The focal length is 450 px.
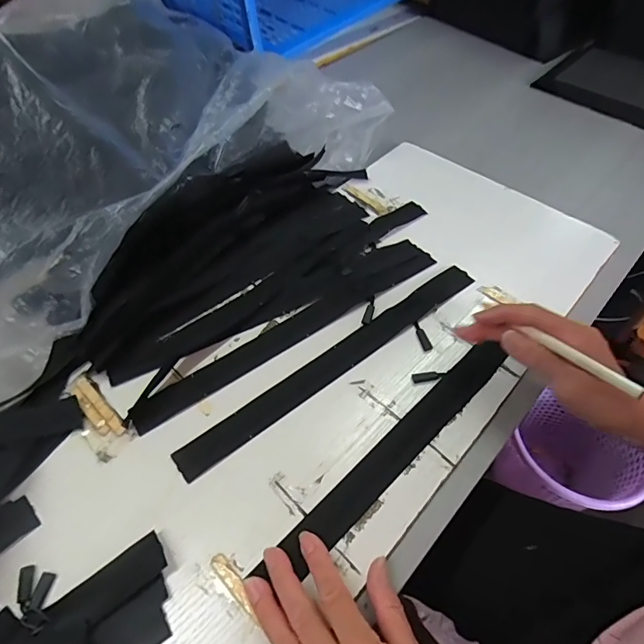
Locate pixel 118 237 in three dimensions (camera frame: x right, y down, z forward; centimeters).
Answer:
(-18.5, -7.7, 40.8)

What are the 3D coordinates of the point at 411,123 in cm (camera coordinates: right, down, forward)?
(21.7, -48.1, 108.3)

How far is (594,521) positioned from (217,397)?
1.318 ft

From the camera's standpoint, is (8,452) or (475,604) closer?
(8,452)

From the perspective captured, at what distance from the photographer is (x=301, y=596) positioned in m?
0.303

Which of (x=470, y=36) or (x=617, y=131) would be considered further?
(x=470, y=36)

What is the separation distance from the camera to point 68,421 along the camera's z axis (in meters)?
0.391

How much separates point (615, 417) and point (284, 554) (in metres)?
0.268

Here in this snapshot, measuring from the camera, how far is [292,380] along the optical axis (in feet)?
1.380

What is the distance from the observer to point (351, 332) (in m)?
0.449

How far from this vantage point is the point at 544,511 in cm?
46.4

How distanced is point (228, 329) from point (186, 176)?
0.231 metres

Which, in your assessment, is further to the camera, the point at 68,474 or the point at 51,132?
the point at 51,132

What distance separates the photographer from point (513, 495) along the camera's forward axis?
0.488 m

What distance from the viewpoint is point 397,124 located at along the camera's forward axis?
109.9 centimetres

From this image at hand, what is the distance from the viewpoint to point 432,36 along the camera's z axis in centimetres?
87.9

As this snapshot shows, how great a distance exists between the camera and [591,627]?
0.415m

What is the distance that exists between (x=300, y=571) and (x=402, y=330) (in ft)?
0.775

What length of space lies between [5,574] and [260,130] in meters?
0.489

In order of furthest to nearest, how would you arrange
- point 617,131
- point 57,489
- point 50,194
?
point 617,131 → point 50,194 → point 57,489

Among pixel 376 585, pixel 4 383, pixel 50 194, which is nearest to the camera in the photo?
pixel 376 585

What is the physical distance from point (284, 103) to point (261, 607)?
54.3 cm

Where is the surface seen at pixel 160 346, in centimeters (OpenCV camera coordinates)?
(-15.9, 2.4, 44.1)
